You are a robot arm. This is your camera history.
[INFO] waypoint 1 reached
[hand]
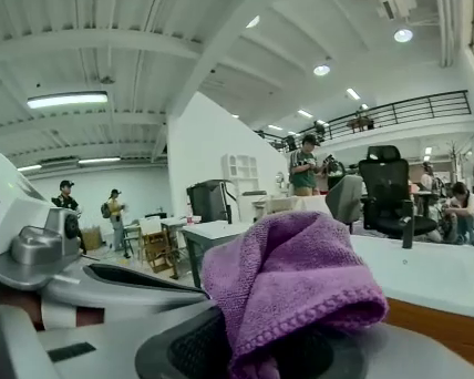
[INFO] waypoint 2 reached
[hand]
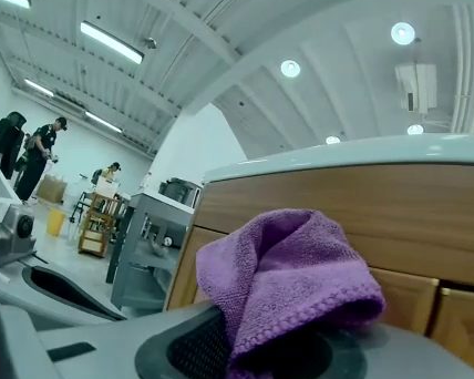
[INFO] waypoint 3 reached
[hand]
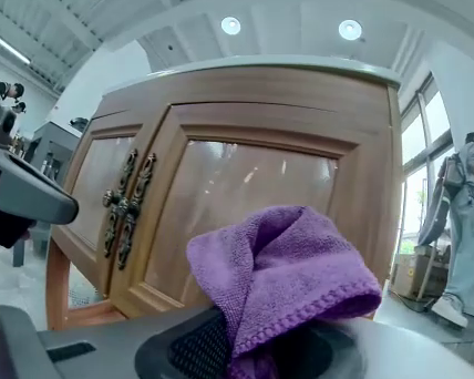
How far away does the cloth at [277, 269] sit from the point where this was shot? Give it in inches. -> The cloth at [277, 269] appears at a camera distance of 3.2 inches.
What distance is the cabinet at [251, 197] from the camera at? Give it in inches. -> The cabinet at [251, 197] lies at roughly 6.1 inches from the camera.
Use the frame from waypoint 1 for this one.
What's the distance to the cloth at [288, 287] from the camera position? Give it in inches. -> The depth of the cloth at [288, 287] is 2.6 inches.
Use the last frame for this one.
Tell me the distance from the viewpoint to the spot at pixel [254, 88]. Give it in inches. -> The z-distance from the camera to the spot at pixel [254, 88] is 7.7 inches.
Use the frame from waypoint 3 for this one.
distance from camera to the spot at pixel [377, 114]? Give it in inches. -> Measured from the camera, the spot at pixel [377, 114] is 5.5 inches away.
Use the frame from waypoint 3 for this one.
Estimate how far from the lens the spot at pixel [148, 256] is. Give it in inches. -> The spot at pixel [148, 256] has a depth from the camera of 6.7 inches.
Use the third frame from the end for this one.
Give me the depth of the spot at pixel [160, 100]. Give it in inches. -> Measured from the camera, the spot at pixel [160, 100] is 114.3 inches away.
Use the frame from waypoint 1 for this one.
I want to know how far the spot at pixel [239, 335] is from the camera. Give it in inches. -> The range from the camera to the spot at pixel [239, 335] is 2.5 inches.
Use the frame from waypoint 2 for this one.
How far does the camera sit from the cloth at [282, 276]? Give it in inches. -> The cloth at [282, 276] sits 2.9 inches from the camera.
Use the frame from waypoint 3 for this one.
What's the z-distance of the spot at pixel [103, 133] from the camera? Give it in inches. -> Along the camera's viewing axis, the spot at pixel [103, 133] is 11.2 inches out.
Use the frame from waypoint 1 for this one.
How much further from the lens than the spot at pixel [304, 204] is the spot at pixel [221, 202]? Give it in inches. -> How much farther the spot at pixel [221, 202] is than the spot at pixel [304, 204] from the camera: 46.7 inches.
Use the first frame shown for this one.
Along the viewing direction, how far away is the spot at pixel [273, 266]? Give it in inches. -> The spot at pixel [273, 266] is at a depth of 3.4 inches.
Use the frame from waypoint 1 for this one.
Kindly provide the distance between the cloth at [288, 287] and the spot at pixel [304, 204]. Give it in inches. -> The distance from the cloth at [288, 287] to the spot at pixel [304, 204] is 70.3 inches.
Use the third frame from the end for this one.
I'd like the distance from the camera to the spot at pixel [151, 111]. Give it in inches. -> The range from the camera to the spot at pixel [151, 111] is 126.3 inches.
